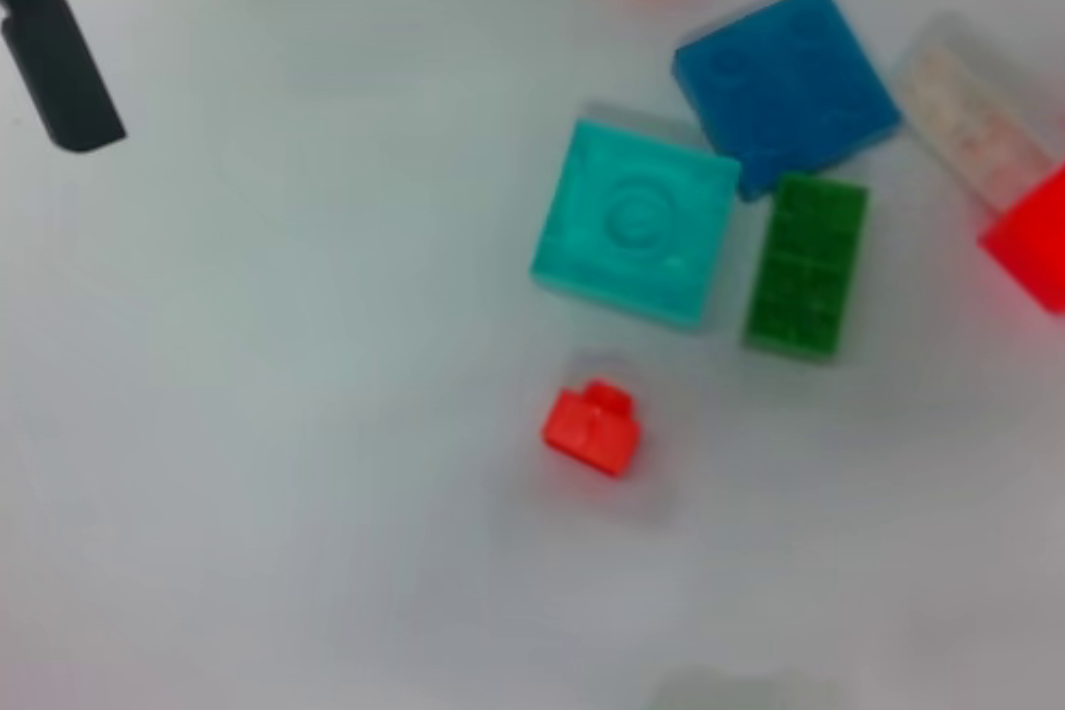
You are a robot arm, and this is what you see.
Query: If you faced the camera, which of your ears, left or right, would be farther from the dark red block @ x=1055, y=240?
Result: right
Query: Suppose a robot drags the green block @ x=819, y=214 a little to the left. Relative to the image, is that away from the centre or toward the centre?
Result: toward the centre
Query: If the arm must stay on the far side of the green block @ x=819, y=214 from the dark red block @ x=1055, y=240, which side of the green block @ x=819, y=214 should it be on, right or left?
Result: left
